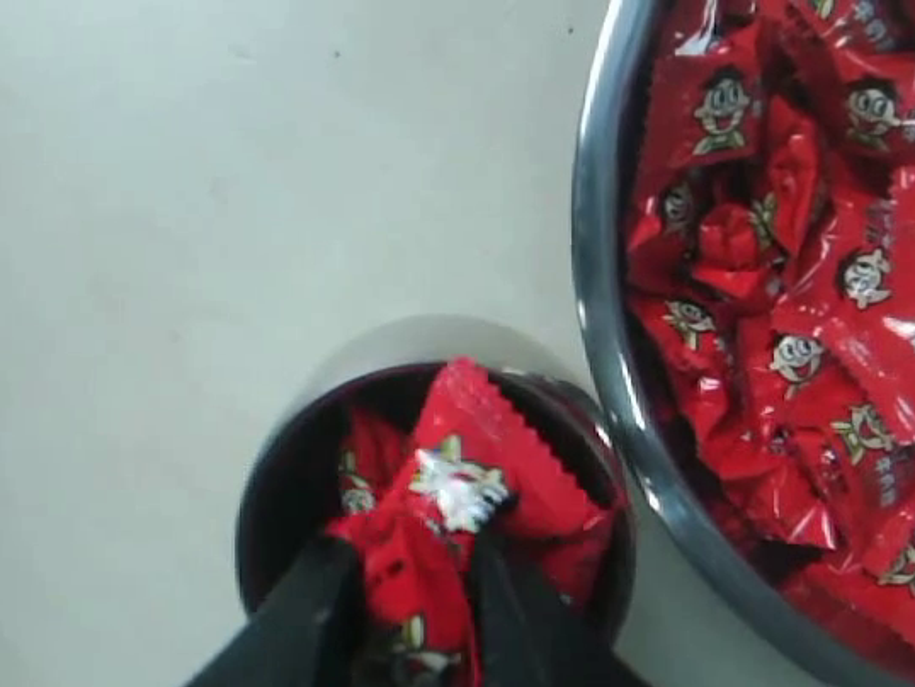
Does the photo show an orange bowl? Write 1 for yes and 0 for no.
0
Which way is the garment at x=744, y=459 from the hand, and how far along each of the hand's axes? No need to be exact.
I can't find the garment in this picture.
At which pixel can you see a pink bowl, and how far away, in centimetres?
There isn't a pink bowl in this view.
